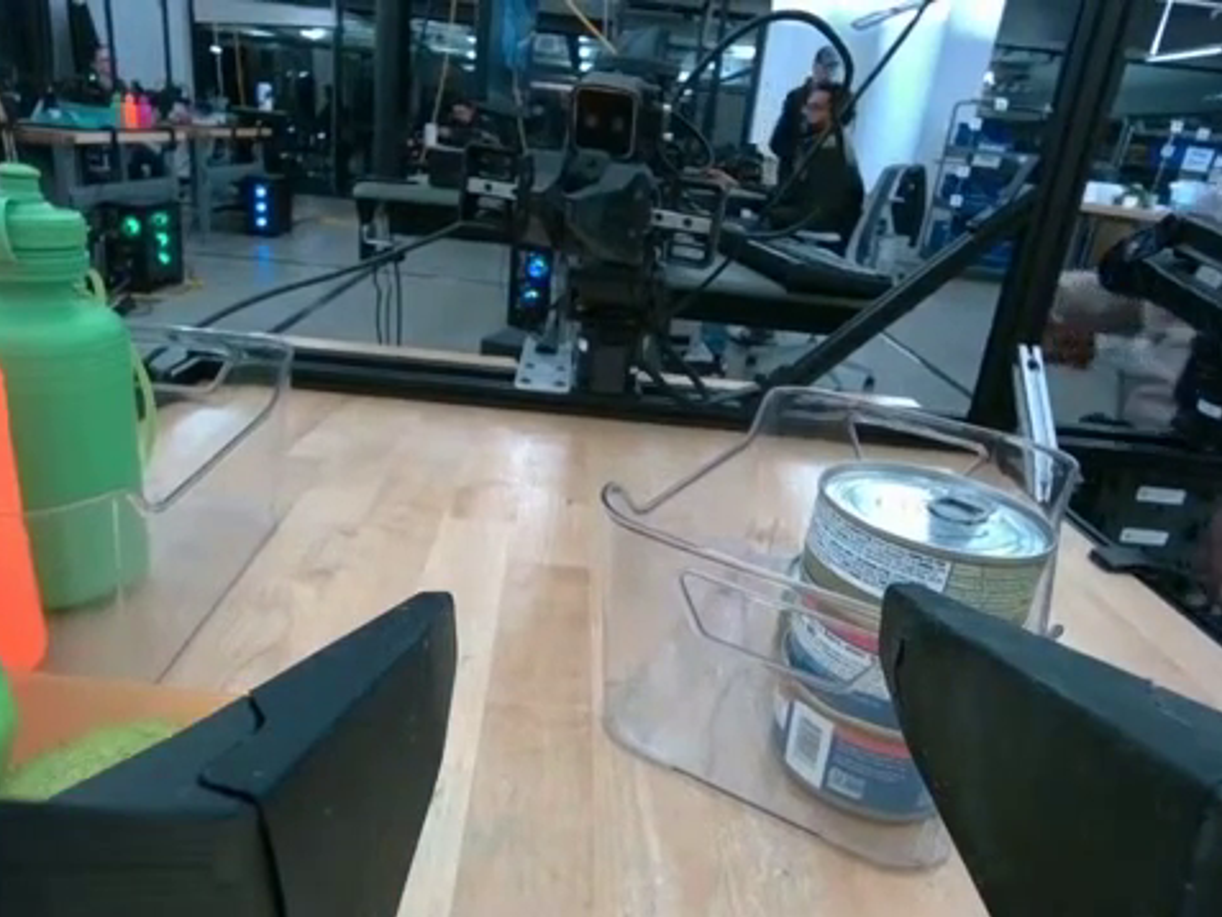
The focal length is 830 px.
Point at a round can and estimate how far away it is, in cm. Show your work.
Position in the image: (915, 523)
Opposite edges: (814, 519), (1052, 557)
Size in pixels = sqrt((1052 - 814)**2 + (557 - 519)**2) = 241 px
Actual size ~ 8.2 cm
Distance from the camera = focal length * actual size / size in pixels = 830 * 8.2 / 241 = 28.2 cm
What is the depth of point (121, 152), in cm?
406.7
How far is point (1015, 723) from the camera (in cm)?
7.6
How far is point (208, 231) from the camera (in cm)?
488.8
